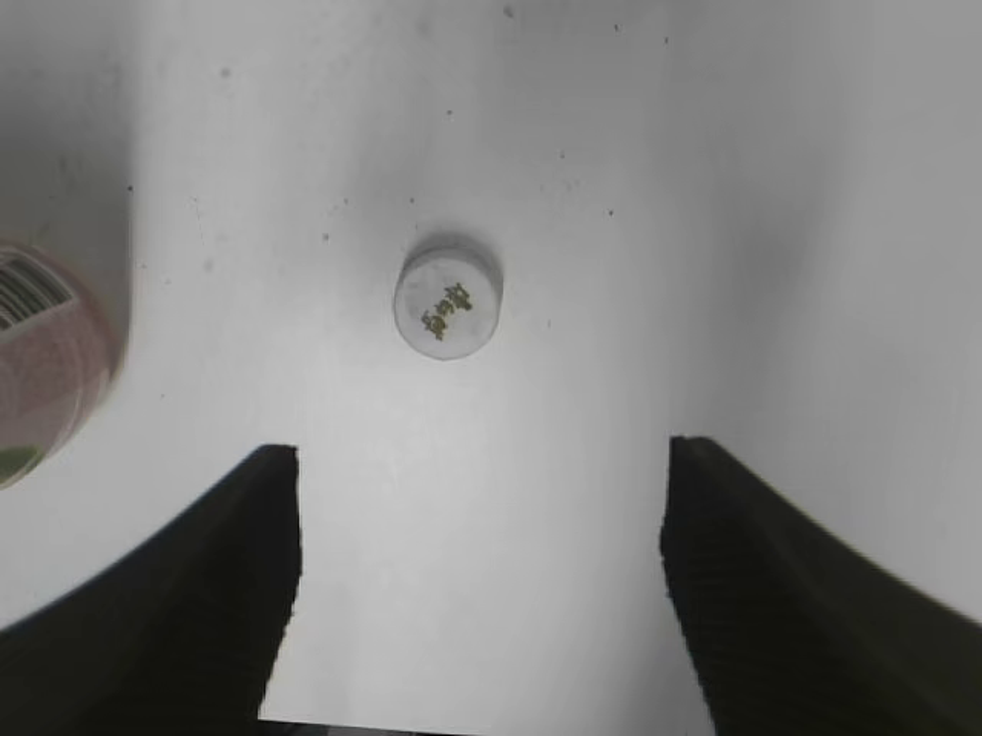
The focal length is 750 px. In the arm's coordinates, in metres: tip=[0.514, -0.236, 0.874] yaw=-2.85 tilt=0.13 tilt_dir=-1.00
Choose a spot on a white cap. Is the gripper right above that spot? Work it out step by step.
White cap: pixel (448, 292)
Going straight down, the gripper lands at: (492, 340)
Offset right in the image ≈ -0.012 m
Offset up in the image ≈ 0.013 m
Image right, in the arm's axes = (cos(yaw), sin(yaw)) = (cos(-2.85), sin(-2.85)) = (-0.958, -0.287)
Image up, in the arm's axes = (-sin(yaw), cos(yaw)) = (0.287, -0.958)
Move = offset right × image right + offset up × image up = -0.012 × (-0.958, -0.287) + 0.013 × (0.287, -0.958) = (0.015, -0.009) m
Goal = tip + move = (0.514, -0.236) + (0.015, -0.009) = (0.529, -0.245) m
Length of the move = √(0.015² + (-0.009)²) = 0.017 m
Lined up (within 0.02 m)? 0.017 < 0.02, so yes
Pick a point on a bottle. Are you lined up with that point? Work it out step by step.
Bottle: pixel (56, 336)
Going straight down, the gripper lands at: (492, 340)
Offset right in the image ≈ -0.107 m
Offset up in the image ≈ 0.005 m
Image right, in the arm's axes = (cos(yaw), sin(yaw)) = (cos(-2.85), sin(-2.85)) = (-0.958, -0.287)
Image up, in the arm's axes = (-sin(yaw), cos(yaw)) = (0.287, -0.958)
Move = offset right × image right + offset up × image up = -0.107 × (-0.958, -0.287) + 0.005 × (0.287, -0.958) = (0.104, 0.026) m
Goal = tip + move = (0.514, -0.236) + (0.104, 0.026) = (0.618, -0.210) m
Length of the move = √(0.104² + 0.026²) = 0.107 m
Lined up (within 0.02 m)? 0.107 ≥ 0.02, so no
